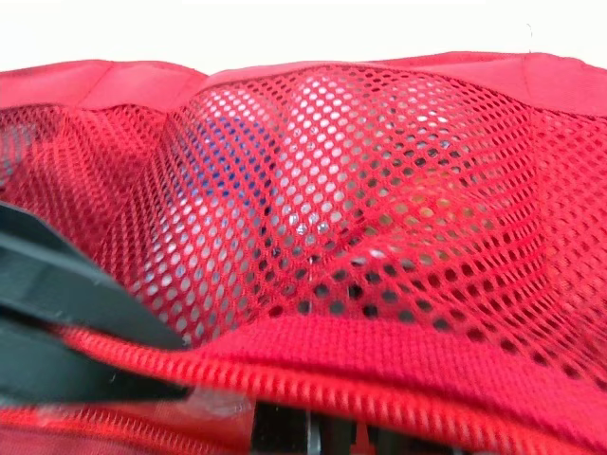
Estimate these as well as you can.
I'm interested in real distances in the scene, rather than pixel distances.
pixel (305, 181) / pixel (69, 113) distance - 10.3 cm
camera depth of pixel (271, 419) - 6.5 cm
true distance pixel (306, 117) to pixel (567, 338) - 8.9 cm
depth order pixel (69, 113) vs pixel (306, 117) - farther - Pixel (69, 113)
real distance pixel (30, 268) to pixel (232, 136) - 7.2 cm
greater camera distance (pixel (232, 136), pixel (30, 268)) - Pixel (232, 136)
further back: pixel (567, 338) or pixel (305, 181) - Pixel (305, 181)
